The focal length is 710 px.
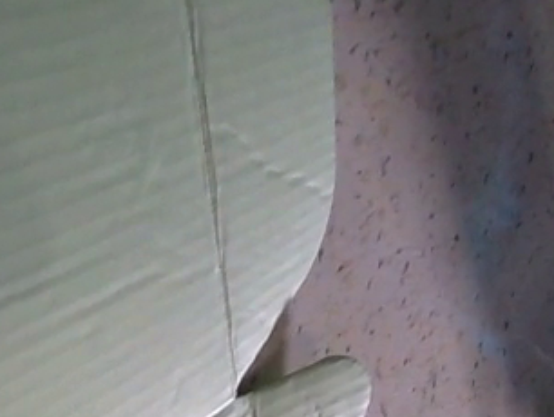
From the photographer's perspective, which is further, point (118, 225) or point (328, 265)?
point (328, 265)

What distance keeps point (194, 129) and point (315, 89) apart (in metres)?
0.033

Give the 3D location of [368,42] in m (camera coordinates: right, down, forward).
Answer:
(0.019, -0.034, 0.155)

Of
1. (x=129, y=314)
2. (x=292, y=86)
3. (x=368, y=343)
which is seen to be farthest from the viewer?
(x=368, y=343)

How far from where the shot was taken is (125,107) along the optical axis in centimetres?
11.1

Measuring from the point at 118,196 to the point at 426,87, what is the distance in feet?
0.301

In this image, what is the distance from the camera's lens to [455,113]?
0.616 ft

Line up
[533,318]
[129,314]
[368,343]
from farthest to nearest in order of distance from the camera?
[533,318]
[368,343]
[129,314]

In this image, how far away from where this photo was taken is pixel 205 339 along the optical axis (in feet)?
0.435

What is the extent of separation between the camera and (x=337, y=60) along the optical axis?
0.486 feet

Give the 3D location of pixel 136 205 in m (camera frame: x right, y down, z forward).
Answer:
(-0.023, 0.000, 0.115)

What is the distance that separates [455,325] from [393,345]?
0.110 ft

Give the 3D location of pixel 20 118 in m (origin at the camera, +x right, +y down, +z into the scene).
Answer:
(-0.035, -0.012, 0.097)

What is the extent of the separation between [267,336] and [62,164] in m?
0.062

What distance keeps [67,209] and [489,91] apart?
0.438 ft

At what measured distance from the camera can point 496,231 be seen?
0.725ft

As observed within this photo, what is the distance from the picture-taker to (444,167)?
18.9 centimetres

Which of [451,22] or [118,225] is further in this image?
[451,22]

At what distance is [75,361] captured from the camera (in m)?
0.110

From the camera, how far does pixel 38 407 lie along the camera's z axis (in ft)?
0.349

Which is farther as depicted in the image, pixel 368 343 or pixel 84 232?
pixel 368 343

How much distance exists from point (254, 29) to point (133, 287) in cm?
5.0

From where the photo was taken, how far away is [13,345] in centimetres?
10.2
